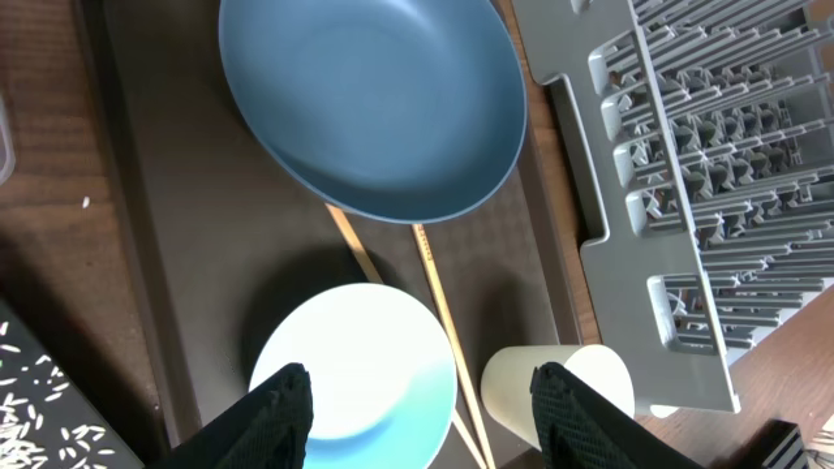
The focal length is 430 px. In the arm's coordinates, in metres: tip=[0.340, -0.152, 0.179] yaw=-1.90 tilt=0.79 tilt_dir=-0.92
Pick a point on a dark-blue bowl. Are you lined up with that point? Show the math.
Dark-blue bowl: pixel (378, 82)
Where the gripper would land if lowered straight down: (283, 340)
Error right in the image ≈ 0.063 m
Error up in the image ≈ 0.178 m
Image right, in the arm's axes = (cos(yaw), sin(yaw)) = (cos(-1.90), sin(-1.90)) = (-0.323, -0.946)
Image up, in the arm's axes = (-sin(yaw), cos(yaw)) = (0.946, -0.323)
Move = error right × image right + error up × image up = 0.063 × (-0.323, -0.946) + 0.178 × (0.946, -0.323) = (0.148, -0.117) m
Target = tip + move = (0.340, -0.152) + (0.148, -0.117) = (0.488, -0.269) m
Length of the move = √(0.148² + (-0.117)²) = 0.189 m
Lined up (within 0.02 m)? 0.189 ≥ 0.02, so no
